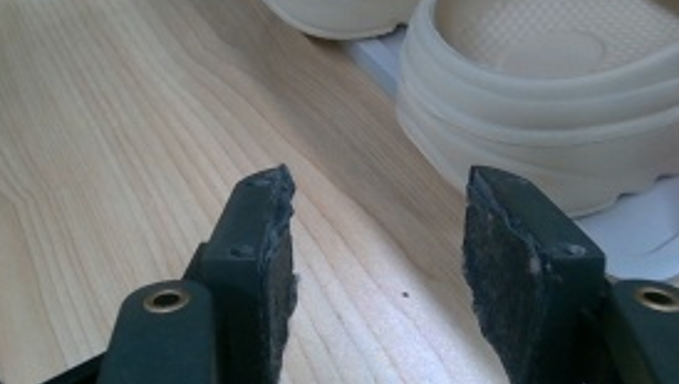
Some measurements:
Camera-to-clogs seen at (605, 73) range?
A. 7.0 cm
B. 14.1 cm
Answer:
B
Camera-to-spot at (174, 241) range?
A. 20.4 cm
B. 6.4 cm
C. 13.9 cm
D. 9.5 cm
Answer:
A
Camera-to-spot at (63, 345) range?
A. 57.5 cm
B. 32.6 cm
C. 18.5 cm
D. 10.5 cm
Answer:
C
Camera-to-spot at (291, 162) range?
A. 22.1 cm
B. 46.1 cm
Answer:
A
